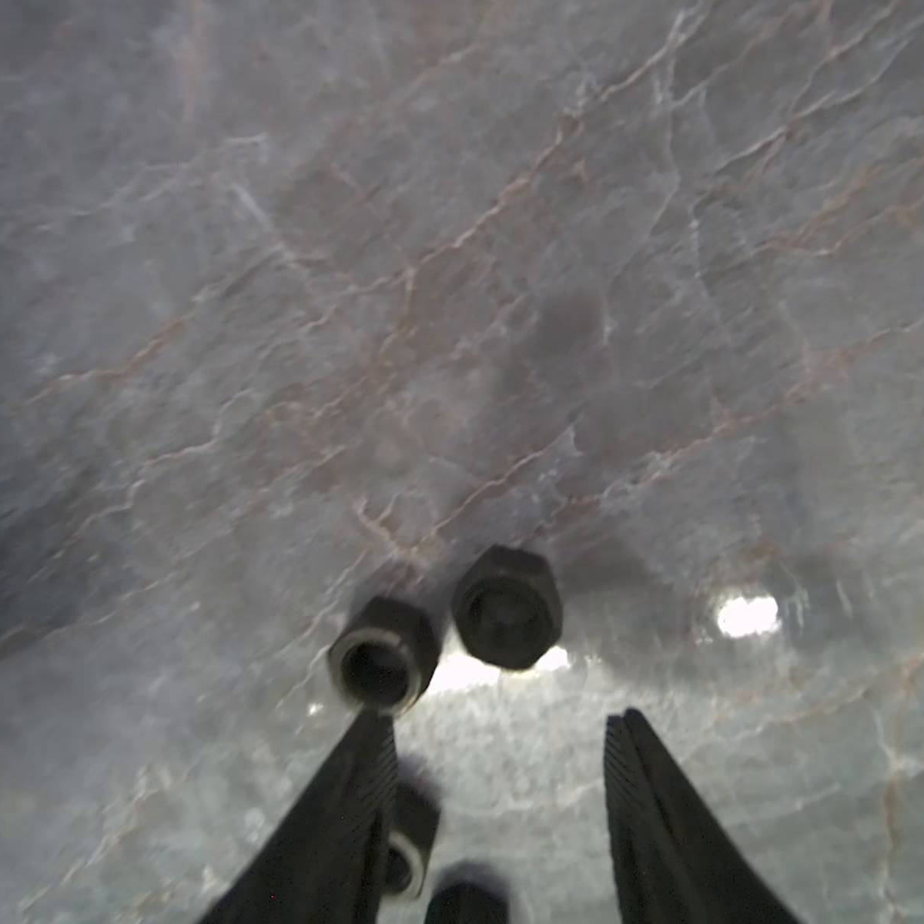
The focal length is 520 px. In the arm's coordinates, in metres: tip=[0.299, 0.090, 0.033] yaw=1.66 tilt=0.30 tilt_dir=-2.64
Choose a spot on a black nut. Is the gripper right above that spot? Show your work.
Black nut: at (508, 607)
Where the gripper would land: (506, 675)
Offset right in the image ≈ 0.001 m
Offset up in the image ≈ 0.018 m
Image right, in the arm's axes = (cos(yaw), sin(yaw)) = (cos(1.66), sin(1.66)) = (-0.089, 0.996)
Image up, in the arm's axes = (-sin(yaw), cos(yaw)) = (-0.996, -0.089)
Move = offset right × image right + offset up × image up = 0.001 × (-0.089, 0.996) + 0.018 × (-0.996, -0.089) = (-0.018, -0.001) m
Target = tip + move = (0.299, 0.090) + (-0.018, -0.001) = (0.281, 0.089) m
Length of the move = √((-0.018)² + (-0.001)²) = 0.018 m
Lined up (within 0.02 m)? 0.018 < 0.02, so yes
